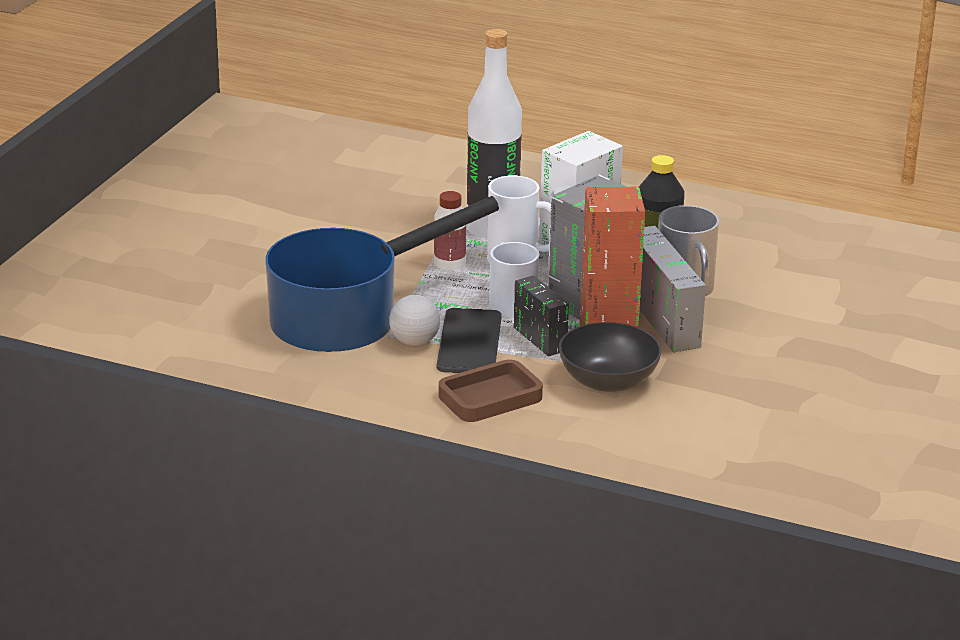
### What's the depth to the surface at (480,175) in meters?
3.08 meters, roughly.

### how far away is the mug at (510,270) from the camera in this shot
Report lengths in meters.
Looks like 2.90 meters.

### What's the range from the camera to the bottle at (492,128) in meters?
3.04 meters.

### Estimate the camera's range to the pot at (340,267). Report lengths in meters.
2.97 meters, roughly.

### Do you think the surface at (626,180) or the box at (612,255) is closer to the camera?
The box at (612,255) is nearer the lens.

